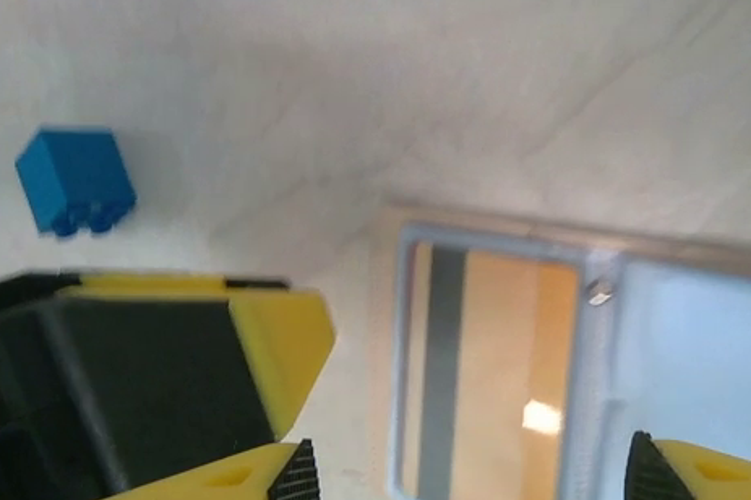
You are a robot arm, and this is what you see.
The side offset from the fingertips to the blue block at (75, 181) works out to 6.8 in left.
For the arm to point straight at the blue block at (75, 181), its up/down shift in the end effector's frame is 1.1 in down.
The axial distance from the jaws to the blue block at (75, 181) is 7.5 in.
